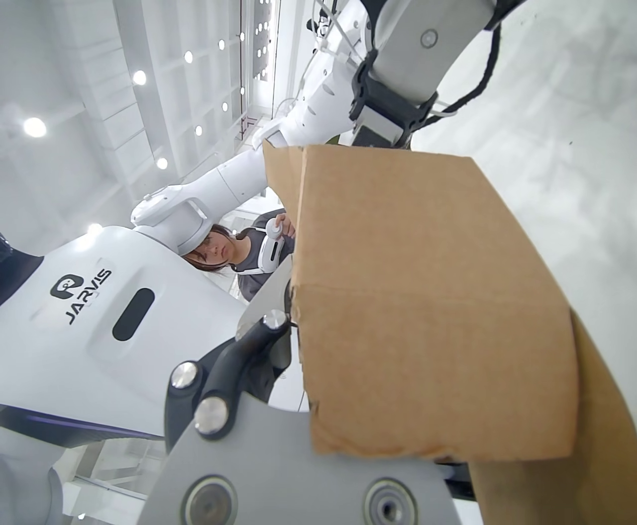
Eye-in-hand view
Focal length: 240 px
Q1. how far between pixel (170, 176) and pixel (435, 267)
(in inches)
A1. I get 241.9 inches.

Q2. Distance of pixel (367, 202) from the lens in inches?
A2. About 3.3 inches.

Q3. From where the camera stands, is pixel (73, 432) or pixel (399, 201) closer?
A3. Pixel (399, 201) sits closer.

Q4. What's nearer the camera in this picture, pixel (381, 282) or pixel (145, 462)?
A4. Pixel (381, 282) is closest.

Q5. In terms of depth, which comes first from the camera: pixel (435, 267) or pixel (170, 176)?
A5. Looks like pixel (435, 267).

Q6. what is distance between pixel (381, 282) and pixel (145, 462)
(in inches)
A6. ~234.5 inches

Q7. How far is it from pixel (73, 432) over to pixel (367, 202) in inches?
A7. Around 16.2 inches, point to point.

